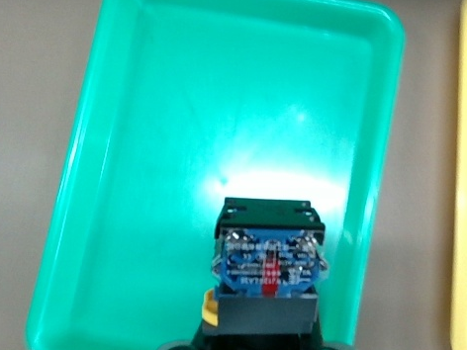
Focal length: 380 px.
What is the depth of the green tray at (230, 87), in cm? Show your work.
Actual size: about 25.1 cm
Opposite edges: (67, 159), (374, 212)
Size in pixels = sqrt((374 - 67)^2 + (212 - 159)^2) = 312 px
Distance = focal length * actual size / size in pixels = 380 * 25.1 / 312 = 30.6 cm
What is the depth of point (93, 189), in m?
0.325
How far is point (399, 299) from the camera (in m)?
0.322
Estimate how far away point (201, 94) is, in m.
0.336
